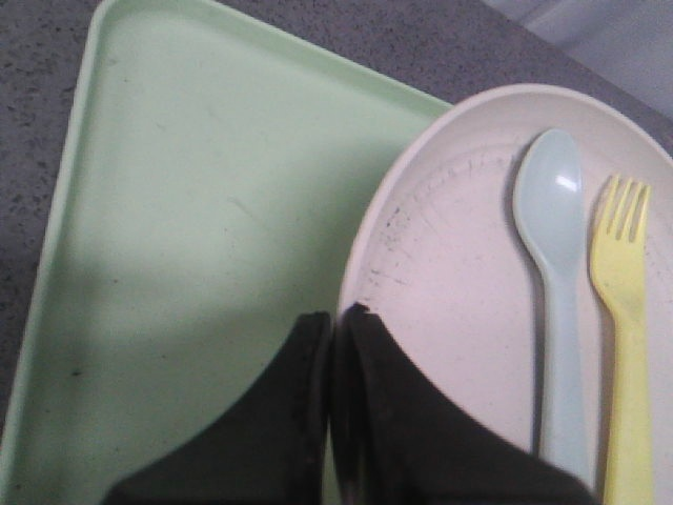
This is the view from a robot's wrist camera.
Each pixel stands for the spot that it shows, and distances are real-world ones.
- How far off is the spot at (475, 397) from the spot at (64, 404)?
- around 12.0 cm
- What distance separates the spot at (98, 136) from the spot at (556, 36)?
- around 37.1 cm
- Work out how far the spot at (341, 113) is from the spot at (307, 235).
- around 7.1 cm
